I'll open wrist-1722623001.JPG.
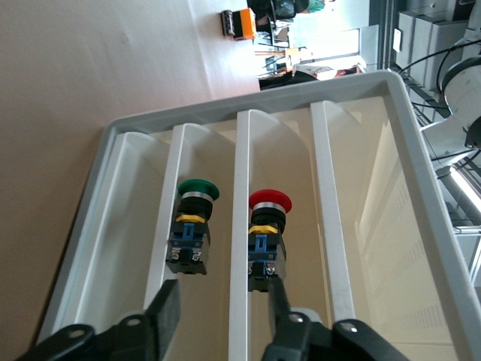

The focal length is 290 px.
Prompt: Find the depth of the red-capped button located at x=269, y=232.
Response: 8.6 inches

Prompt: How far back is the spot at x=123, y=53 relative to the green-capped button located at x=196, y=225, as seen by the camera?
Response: 4.3 inches

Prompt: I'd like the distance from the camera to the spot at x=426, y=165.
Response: 7.9 inches

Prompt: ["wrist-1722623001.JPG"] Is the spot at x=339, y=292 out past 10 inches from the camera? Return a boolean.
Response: false

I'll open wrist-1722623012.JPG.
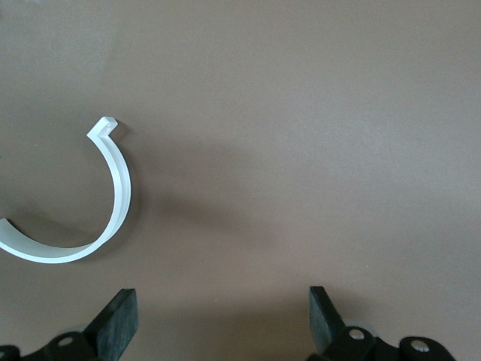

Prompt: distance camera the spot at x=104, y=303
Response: 13.2 inches

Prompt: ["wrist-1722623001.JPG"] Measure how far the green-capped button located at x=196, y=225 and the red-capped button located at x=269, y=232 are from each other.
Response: 2.4 inches

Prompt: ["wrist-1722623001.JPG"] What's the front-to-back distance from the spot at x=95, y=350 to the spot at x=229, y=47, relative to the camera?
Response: 30.4 inches

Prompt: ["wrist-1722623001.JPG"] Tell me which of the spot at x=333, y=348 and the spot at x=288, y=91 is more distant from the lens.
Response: the spot at x=288, y=91

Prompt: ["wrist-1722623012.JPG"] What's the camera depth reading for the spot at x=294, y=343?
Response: 13.5 inches

